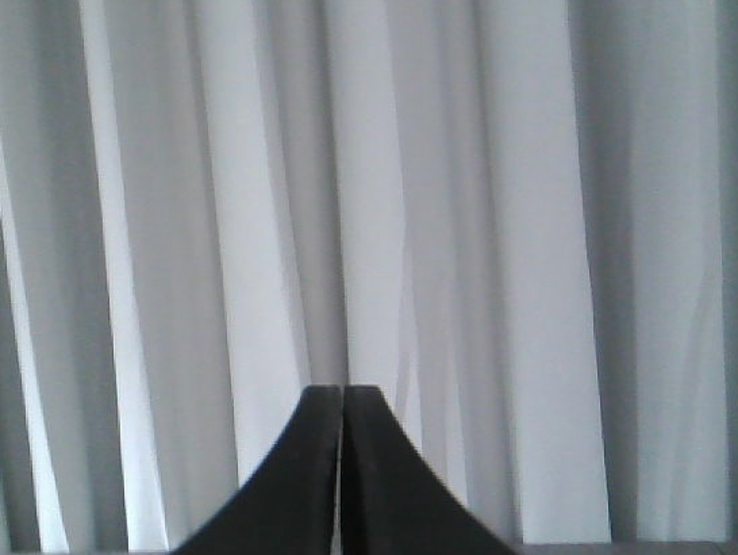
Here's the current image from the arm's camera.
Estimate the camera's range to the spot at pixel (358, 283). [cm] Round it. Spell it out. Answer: seventy-one centimetres
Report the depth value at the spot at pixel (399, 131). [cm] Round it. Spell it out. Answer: sixty-seven centimetres
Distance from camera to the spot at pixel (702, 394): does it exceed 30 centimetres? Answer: yes
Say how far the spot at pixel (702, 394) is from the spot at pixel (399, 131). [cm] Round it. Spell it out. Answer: forty-two centimetres
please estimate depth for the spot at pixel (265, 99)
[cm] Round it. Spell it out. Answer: sixty-six centimetres
